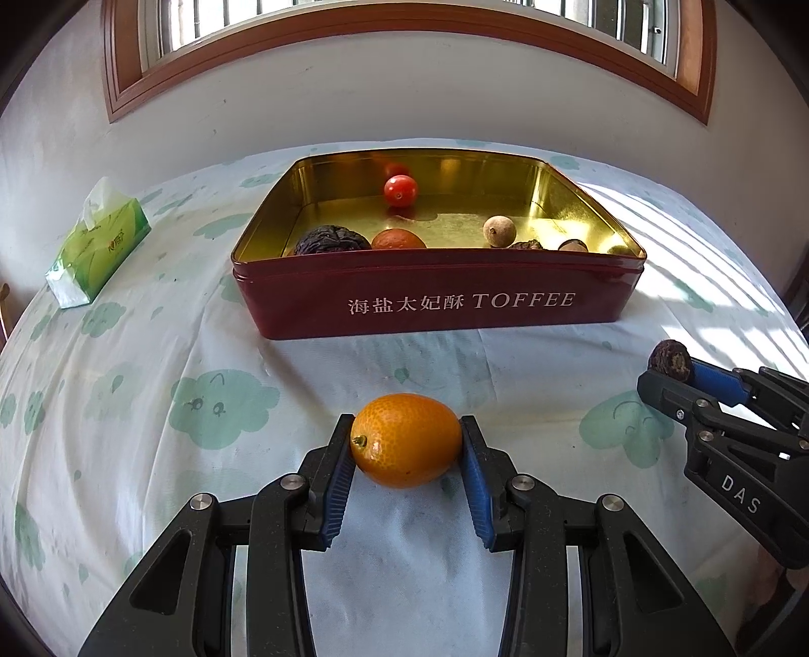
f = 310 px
If you moved straight from the lens to each object at the same pace, which trip, to the red tomato at pixel <400, 190> or the dark wrinkled fruit at pixel <327, 238>, would be quicker?
The dark wrinkled fruit
Reading the picture as a north-up map, is the dark wrinkled fruit at pixel <327, 238> further south than the orange at pixel <405, 438>?
No
If two balls were rolled at equal speed straight from the camera, one to the dark wrinkled fruit at pixel <327, 238> and one to the red tomato at pixel <400, 190>, which object would be hit later, the dark wrinkled fruit at pixel <327, 238> or the red tomato at pixel <400, 190>?
The red tomato
